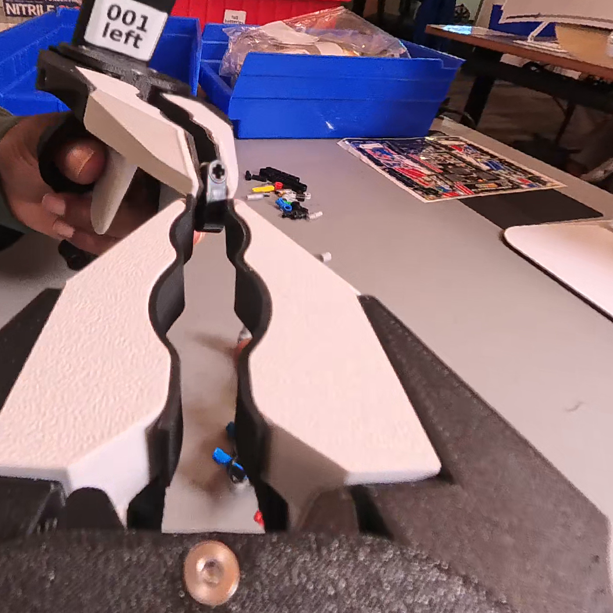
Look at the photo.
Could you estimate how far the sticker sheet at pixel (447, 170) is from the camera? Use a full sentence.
The sticker sheet at pixel (447, 170) is at a depth of 0.565 metres.
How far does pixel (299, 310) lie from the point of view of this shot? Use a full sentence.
The camera depth at pixel (299, 310) is 0.093 metres.
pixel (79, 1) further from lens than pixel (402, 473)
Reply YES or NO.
YES.
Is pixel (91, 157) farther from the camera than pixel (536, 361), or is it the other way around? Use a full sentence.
When pixel (91, 157) and pixel (536, 361) are compared by camera distance, the farther is pixel (536, 361).
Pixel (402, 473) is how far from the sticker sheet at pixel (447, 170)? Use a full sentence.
The straight-line distance between the sticker sheet at pixel (447, 170) and pixel (402, 473) is 0.546 metres.
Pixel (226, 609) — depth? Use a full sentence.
Pixel (226, 609) lies at roughly 0.051 metres from the camera.
